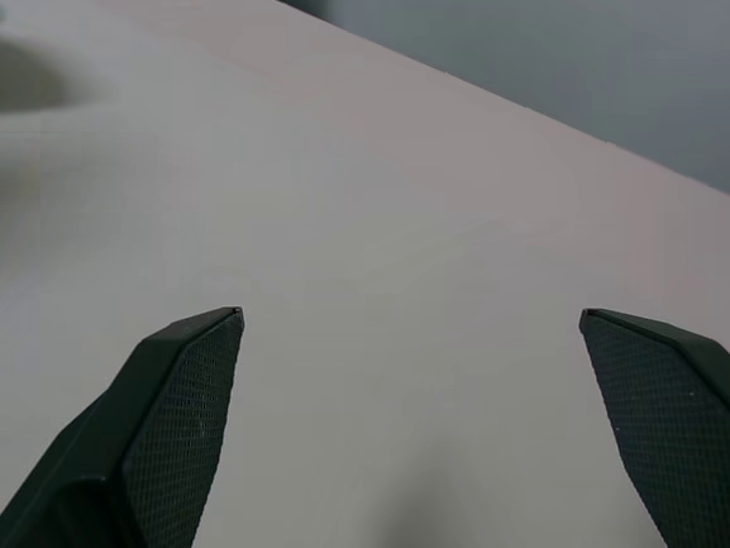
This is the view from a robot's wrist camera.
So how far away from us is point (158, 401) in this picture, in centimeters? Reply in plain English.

Along the camera's viewing axis, point (158, 401) is 6.4 cm out.

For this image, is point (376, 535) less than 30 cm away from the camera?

Yes.

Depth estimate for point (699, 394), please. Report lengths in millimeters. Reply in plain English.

Along the camera's viewing axis, point (699, 394) is 68 mm out.

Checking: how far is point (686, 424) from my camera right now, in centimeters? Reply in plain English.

The distance from the camera to point (686, 424) is 7.0 cm.

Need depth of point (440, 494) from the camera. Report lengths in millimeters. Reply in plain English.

From the viewpoint of this photo, point (440, 494) is 142 mm away.

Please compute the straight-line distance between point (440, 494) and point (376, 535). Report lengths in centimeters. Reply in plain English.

The Euclidean distance from point (440, 494) to point (376, 535) measures 2.2 cm.

